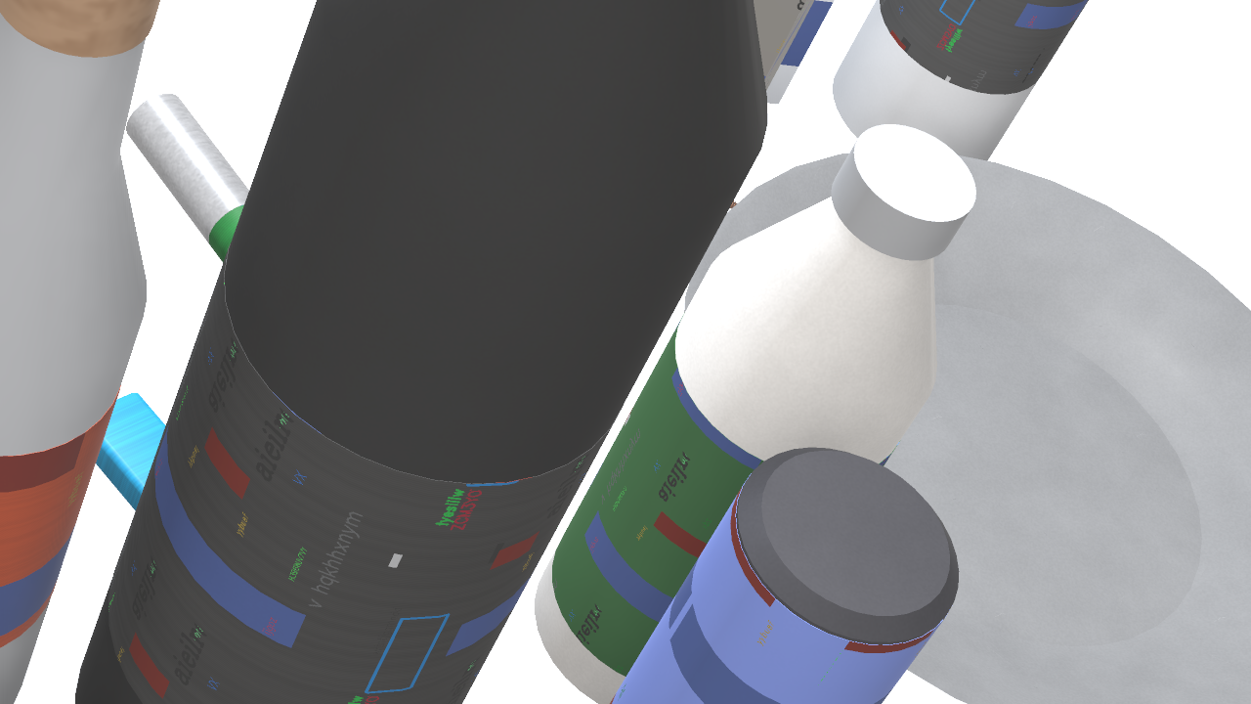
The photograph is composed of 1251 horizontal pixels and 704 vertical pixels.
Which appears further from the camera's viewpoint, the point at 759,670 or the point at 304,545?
the point at 759,670

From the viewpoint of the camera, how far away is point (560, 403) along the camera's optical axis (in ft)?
1.702

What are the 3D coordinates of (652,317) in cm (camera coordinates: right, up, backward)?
(0.5, 0.7, -51.4)

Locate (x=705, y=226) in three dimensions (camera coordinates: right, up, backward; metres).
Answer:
(0.015, 0.023, -0.498)

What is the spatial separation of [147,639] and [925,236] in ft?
0.641

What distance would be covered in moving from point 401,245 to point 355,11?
0.043 meters

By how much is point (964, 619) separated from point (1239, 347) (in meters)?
0.161

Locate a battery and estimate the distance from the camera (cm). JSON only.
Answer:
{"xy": [190, 167], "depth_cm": 75.8}

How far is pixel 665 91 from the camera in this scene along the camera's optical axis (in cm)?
47.2

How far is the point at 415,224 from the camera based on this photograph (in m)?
0.482

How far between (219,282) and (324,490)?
0.050m

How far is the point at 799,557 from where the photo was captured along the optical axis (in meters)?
0.577

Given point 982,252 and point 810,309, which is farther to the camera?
point 982,252

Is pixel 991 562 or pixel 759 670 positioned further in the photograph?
pixel 991 562

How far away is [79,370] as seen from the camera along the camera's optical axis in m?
0.536

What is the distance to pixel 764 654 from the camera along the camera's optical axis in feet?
1.915

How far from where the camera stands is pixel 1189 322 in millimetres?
866

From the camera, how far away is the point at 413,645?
573 mm
